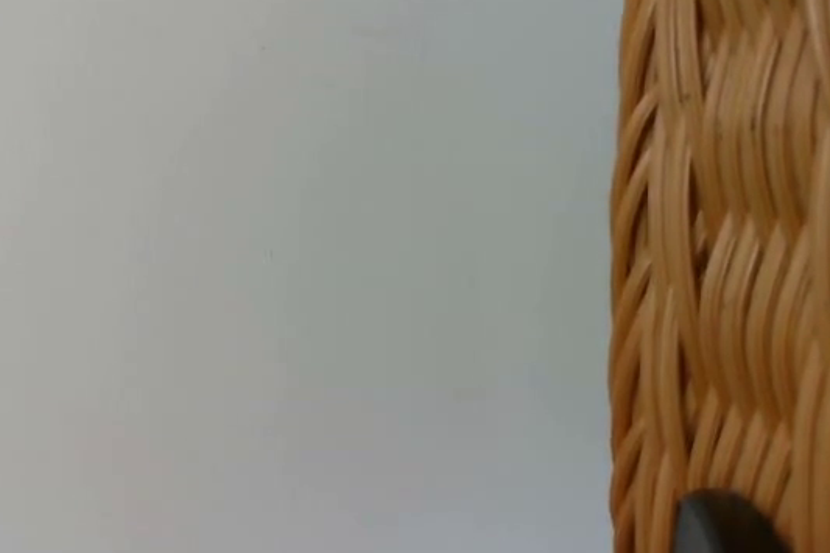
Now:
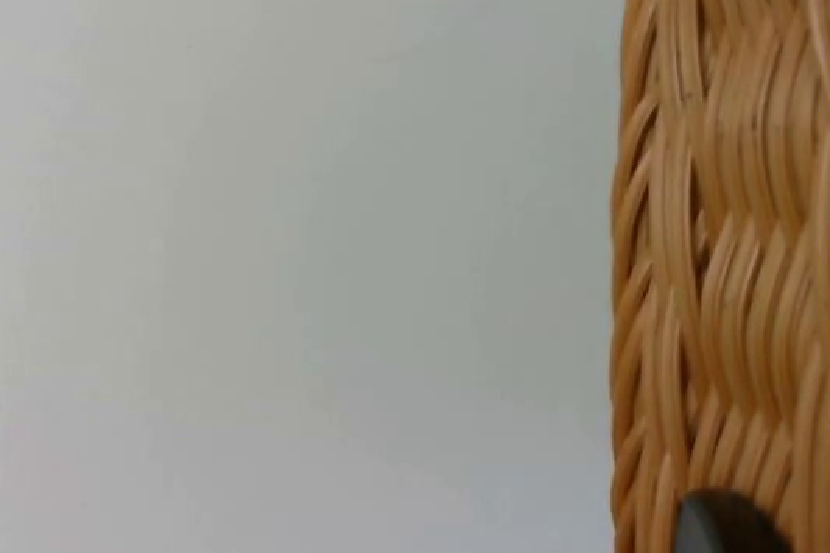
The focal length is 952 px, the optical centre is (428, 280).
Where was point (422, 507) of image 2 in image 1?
[171, 378]
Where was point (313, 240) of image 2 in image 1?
[56, 104]
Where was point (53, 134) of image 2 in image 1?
out of view
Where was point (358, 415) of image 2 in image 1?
[103, 281]
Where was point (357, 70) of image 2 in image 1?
out of view
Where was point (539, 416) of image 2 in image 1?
[298, 294]
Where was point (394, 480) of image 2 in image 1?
[141, 349]
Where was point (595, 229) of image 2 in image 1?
[356, 114]
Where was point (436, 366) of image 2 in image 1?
[188, 238]
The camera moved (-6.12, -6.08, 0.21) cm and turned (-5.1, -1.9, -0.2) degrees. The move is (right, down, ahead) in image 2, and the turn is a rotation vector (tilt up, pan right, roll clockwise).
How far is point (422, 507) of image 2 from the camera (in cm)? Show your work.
Match in image 1: (171, 378)
Lens distortion: small
Corrected for the turn = (171, 378) rotated by (5.1, 1.9, 0.2) degrees = (206, 292)
Parallax in x = 206 - 422 = -216 px
Pixels from centre = 206 - 428 = -222 px
Depth = (focal length * move right - pixels from centre * move ahead) / parallax = (952 * (-6.12) - (-222) * 0.21) / (-216) = (-5826.24 - (-46.62)) / (-216) = -5779.62 / (-216) = 26.8 cm
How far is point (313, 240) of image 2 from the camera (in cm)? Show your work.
Match in image 1: (56, 104)
Lens distortion: small
Corrected for the turn = (56, 104) rotated by (5.1, 1.9, 0.2) degrees = (85, 16)
Parallax in x = 85 - 313 = -228 px
Pixels from centre = 85 - 428 = -343 px
Depth = (focal length * move right - pixels from centre * move ahead) / parallax = (952 * (-6.12) - (-343) * 0.21) / (-228) = (-5826.24 - (-72.03)) / (-228) = -5754.21 / (-228) = 25.2 cm
